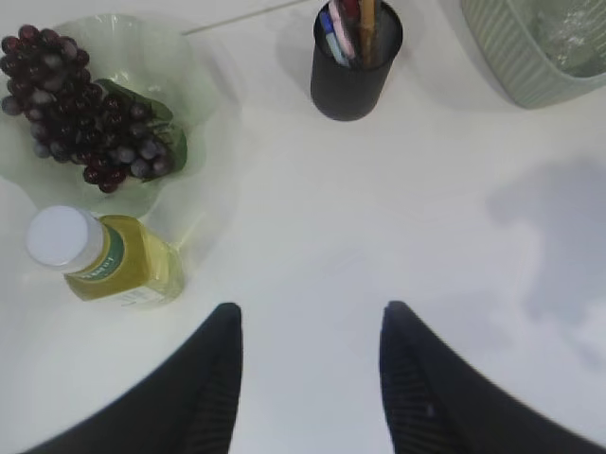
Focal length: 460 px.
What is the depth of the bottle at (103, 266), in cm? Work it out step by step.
Actual size ≈ 6.2 cm
Opposite edges: (98, 299), (112, 215)
Size in the image = √((112 − 98)² + (299 − 215)²) = 85 px
Depth = focal length × actual size ÷ size in the image = 460 × 6.2 ÷ 85 = 33.6 cm
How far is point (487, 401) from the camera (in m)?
0.075
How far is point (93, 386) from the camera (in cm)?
44.6
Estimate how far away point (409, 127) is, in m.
0.525
